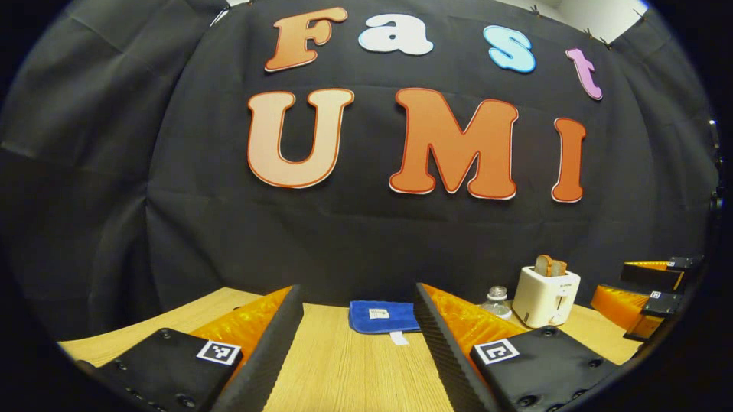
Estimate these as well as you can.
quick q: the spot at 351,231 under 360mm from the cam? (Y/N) N.
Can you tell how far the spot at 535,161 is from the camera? 577mm.
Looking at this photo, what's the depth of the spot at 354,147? 617mm.
